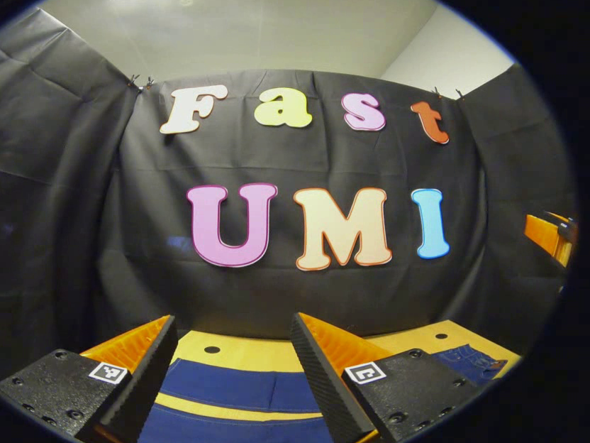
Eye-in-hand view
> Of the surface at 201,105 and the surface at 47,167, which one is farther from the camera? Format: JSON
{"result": "surface at 201,105"}
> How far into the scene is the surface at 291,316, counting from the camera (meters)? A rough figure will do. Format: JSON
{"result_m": 0.75}
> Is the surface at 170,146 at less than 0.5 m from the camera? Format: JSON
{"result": false}
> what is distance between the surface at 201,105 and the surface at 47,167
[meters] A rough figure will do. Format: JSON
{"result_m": 0.68}
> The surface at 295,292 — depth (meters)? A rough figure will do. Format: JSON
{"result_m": 0.75}
